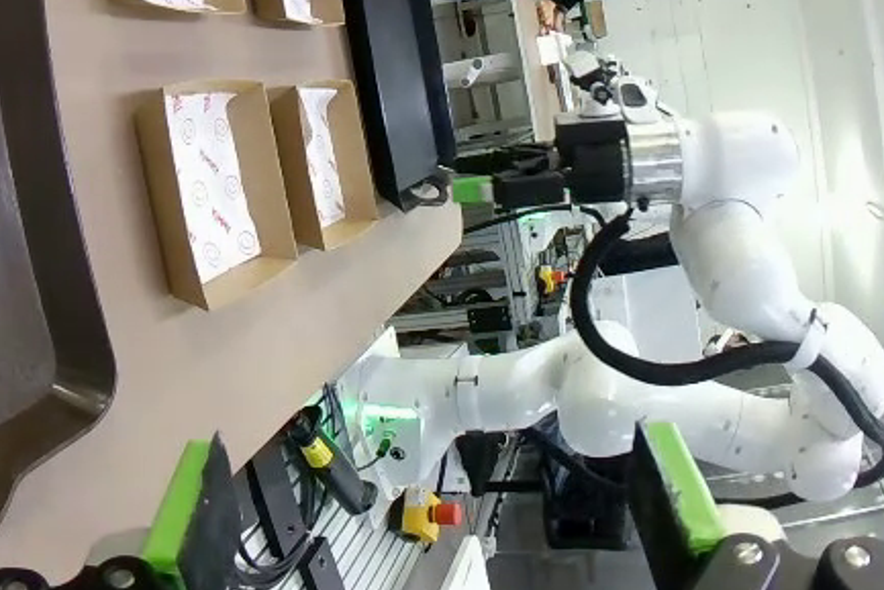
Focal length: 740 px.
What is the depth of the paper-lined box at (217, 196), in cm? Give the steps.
Physical size ~ 15.5 cm
Endpoints: (196, 83), (237, 297)
Apparent size = sqrt((237 - 196)**2 + (297 - 83)**2) = 218 px
Distance = focal length * physical size / apparent size = 740 * 15.5 / 218 = 52.6 cm
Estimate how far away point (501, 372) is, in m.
1.012
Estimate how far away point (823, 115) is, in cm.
445.6
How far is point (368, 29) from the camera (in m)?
0.836
